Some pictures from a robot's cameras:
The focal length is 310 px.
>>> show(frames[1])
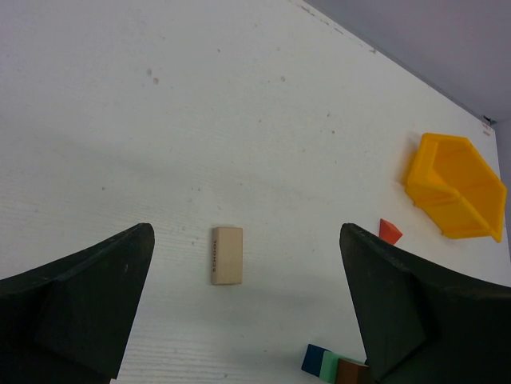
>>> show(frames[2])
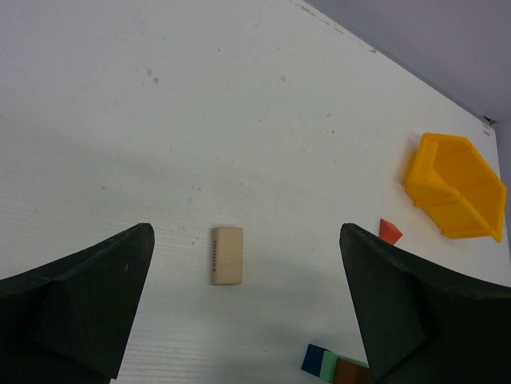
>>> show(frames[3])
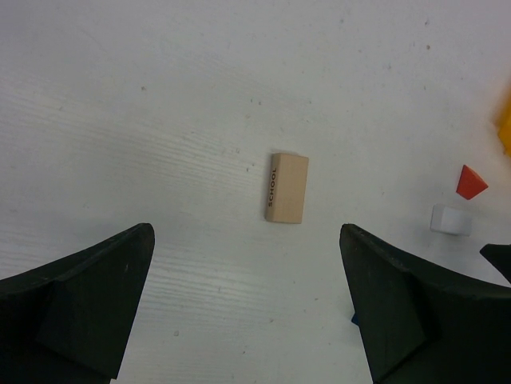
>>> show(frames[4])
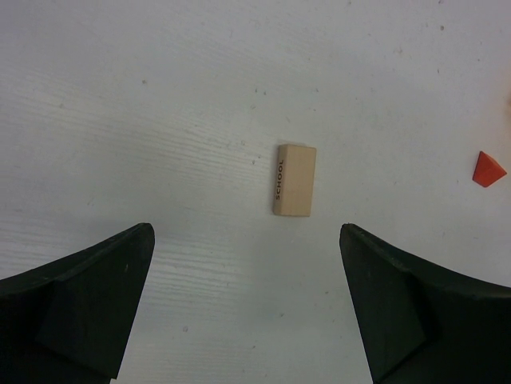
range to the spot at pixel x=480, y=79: 37 centimetres
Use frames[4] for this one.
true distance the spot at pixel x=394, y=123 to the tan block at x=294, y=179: 14 centimetres
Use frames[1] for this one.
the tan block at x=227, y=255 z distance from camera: 33 centimetres
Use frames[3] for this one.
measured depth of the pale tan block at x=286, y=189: 27 centimetres
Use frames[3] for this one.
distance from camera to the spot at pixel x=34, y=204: 20 centimetres
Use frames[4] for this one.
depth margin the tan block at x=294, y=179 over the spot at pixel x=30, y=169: 6 centimetres
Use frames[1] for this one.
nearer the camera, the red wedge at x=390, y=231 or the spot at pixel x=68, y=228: the spot at pixel x=68, y=228
